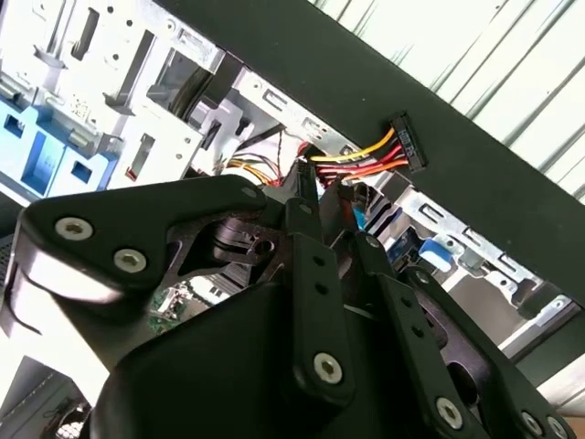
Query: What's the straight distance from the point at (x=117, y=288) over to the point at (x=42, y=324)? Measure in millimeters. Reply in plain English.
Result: Taking depth into account, the point at (x=117, y=288) and the point at (x=42, y=324) are 22 millimeters apart.
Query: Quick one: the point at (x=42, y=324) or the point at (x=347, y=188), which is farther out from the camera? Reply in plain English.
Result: In this photo, of the point at (x=347, y=188) and the point at (x=42, y=324), the more distant one is the point at (x=347, y=188).
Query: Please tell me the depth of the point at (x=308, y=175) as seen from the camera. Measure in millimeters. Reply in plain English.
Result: The camera is separated from the point at (x=308, y=175) by 152 millimeters.
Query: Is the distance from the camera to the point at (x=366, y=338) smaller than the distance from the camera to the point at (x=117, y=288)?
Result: No.
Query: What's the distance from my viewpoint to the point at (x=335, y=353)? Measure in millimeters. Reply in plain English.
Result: From the viewpoint of this photo, the point at (x=335, y=353) is 68 millimeters away.
